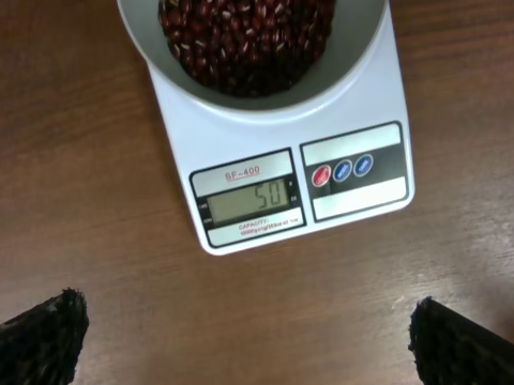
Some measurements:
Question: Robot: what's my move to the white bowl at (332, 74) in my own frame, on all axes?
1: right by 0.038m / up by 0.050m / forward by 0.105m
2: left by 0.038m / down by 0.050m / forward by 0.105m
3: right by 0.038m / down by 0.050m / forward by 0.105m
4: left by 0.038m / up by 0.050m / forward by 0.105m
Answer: 1

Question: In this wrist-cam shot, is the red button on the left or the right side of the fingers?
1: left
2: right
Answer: 2

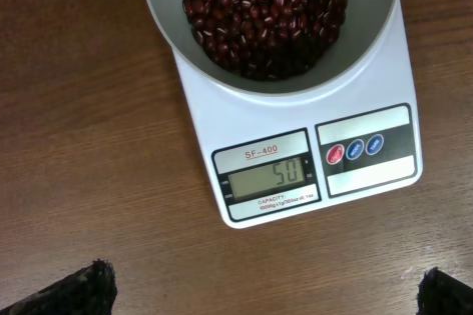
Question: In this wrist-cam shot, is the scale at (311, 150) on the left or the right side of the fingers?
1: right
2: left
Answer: 1

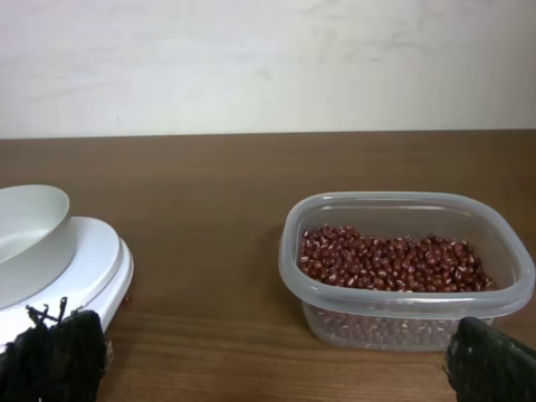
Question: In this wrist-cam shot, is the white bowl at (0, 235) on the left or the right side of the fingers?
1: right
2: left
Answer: 2

